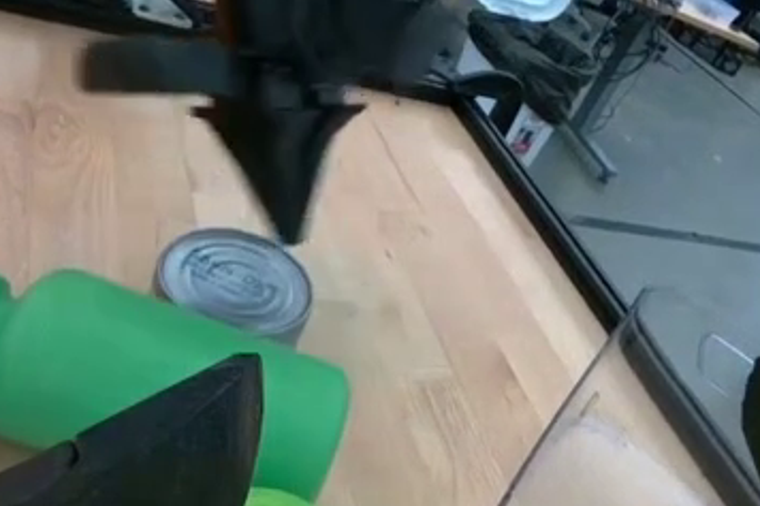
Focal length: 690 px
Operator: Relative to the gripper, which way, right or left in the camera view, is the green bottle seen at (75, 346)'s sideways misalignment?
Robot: Left.
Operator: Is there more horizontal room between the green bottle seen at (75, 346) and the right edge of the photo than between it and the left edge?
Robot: Yes.
